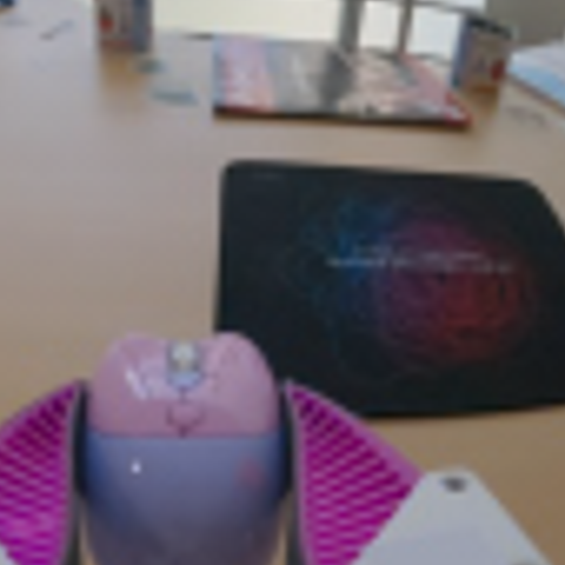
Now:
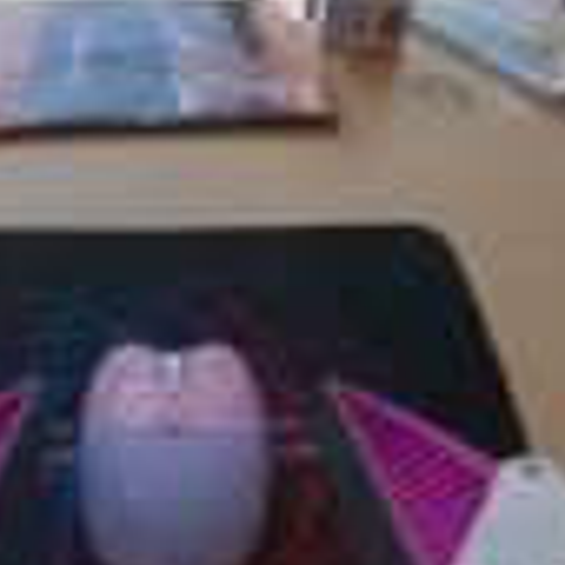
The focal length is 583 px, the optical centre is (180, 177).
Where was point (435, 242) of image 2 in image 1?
[536, 192]
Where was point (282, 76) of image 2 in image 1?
[433, 97]
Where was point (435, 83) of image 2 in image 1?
[522, 111]
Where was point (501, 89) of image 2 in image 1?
[564, 118]
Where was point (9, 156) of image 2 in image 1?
[278, 127]
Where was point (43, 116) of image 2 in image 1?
[293, 107]
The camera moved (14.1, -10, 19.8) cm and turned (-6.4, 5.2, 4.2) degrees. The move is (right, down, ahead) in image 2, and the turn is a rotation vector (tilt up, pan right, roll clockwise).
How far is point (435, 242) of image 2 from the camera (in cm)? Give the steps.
Same point in image 1: (536, 192)
Lens distortion: too large to triangulate
Depth by eye ≈ 29.0 cm
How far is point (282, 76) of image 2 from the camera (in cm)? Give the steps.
Same point in image 1: (433, 97)
Lens distortion: too large to triangulate
Depth by eye ≈ 40.8 cm
